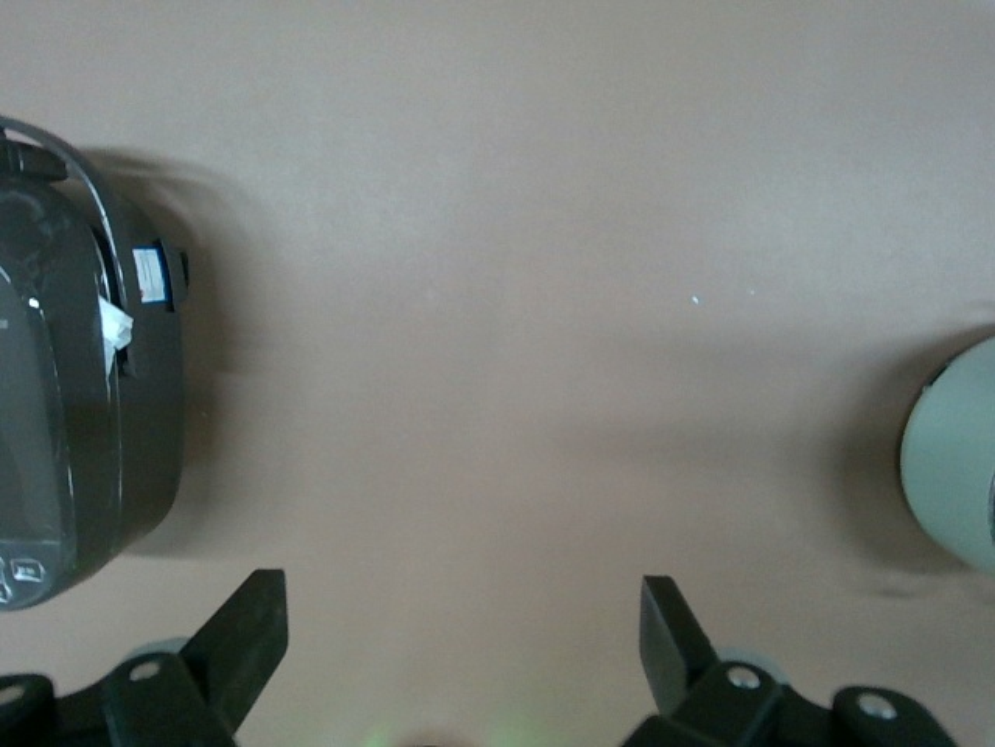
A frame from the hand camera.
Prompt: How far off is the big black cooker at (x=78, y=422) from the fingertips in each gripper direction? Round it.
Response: left by 31cm, up by 1cm, forward by 28cm

